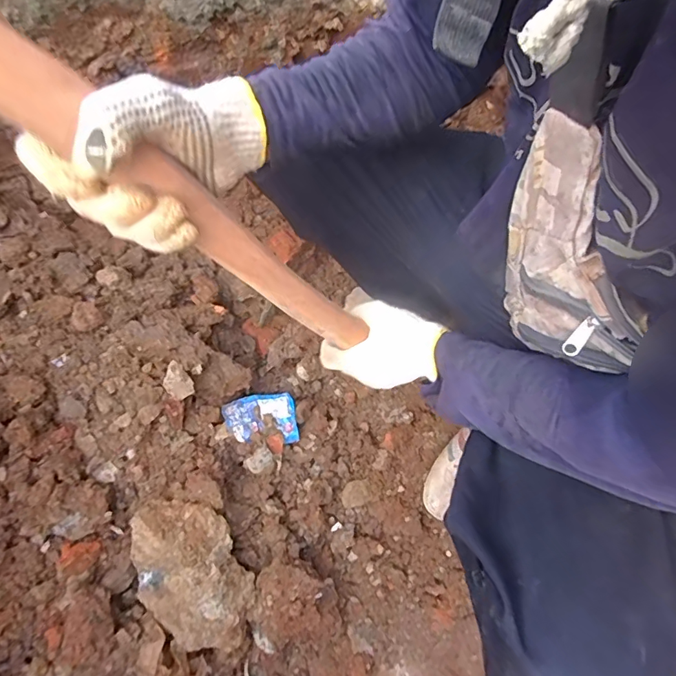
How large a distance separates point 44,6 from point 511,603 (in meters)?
0.672

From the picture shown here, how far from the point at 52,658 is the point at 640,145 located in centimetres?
70.8

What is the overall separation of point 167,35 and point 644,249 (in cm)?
55.7

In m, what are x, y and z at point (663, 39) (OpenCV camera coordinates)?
(0.128, -0.117, 0.181)

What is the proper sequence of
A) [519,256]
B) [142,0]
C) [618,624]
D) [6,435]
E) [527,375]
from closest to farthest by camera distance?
[618,624], [519,256], [527,375], [142,0], [6,435]

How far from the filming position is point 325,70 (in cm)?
35.5

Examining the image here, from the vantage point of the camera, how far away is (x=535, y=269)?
0.318 metres

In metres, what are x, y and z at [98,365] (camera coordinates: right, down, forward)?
(-0.312, 0.036, 0.602)

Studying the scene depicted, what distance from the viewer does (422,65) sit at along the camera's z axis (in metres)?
0.376

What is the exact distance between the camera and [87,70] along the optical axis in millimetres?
536

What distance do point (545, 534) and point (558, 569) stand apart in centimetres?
2.3

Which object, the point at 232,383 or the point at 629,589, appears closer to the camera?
the point at 629,589

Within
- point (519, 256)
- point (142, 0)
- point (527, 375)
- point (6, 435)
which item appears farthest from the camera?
point (6, 435)

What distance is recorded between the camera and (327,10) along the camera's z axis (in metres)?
0.577

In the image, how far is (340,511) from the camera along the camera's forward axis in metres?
0.653

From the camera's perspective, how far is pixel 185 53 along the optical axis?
558 mm

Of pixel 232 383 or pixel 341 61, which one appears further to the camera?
pixel 232 383

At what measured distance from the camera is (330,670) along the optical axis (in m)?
0.601

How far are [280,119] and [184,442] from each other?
0.424 m

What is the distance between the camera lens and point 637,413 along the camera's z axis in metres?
0.301

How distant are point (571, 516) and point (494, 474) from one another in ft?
0.224

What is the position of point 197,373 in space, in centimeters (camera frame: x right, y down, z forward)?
(-17.8, 4.6, 58.6)

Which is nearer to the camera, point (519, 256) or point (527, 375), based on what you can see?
point (519, 256)
